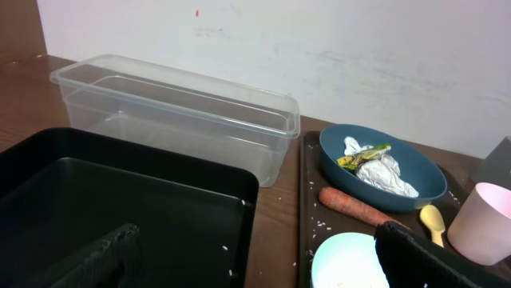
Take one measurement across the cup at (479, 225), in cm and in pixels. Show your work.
Physical span ≈ 10.1 cm
Edge pixels: (479, 183), (479, 263)
Span in pixels = 263 − 183 = 80 px
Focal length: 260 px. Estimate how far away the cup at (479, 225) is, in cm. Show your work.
Distance = focal length × physical span / span in pixels = 260 × 10.1 / 80 = 32.8 cm
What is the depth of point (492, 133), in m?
0.60
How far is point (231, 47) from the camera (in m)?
0.56
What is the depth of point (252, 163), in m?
0.35
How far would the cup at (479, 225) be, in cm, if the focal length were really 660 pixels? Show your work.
Distance = focal length × physical span / span in pixels = 660 × 10.1 / 80 = 83.3 cm
